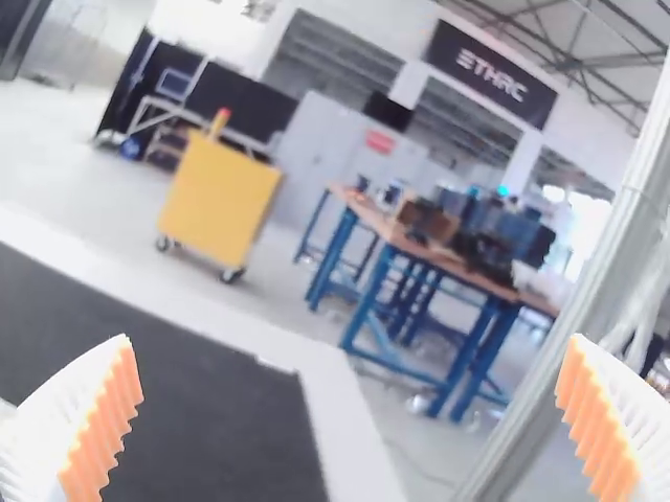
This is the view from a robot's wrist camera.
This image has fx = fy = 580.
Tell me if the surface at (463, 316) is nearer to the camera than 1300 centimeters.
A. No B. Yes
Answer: B. Yes
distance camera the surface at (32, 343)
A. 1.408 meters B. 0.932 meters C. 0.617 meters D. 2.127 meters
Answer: C. 0.617 meters
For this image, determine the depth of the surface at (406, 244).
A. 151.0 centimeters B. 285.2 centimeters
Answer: B. 285.2 centimeters
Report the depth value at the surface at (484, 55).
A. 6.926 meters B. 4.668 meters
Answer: A. 6.926 meters
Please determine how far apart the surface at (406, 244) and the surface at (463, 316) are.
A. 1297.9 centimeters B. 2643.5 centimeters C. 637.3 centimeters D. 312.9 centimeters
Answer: D. 312.9 centimeters
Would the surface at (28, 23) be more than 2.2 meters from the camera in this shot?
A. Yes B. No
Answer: A. Yes
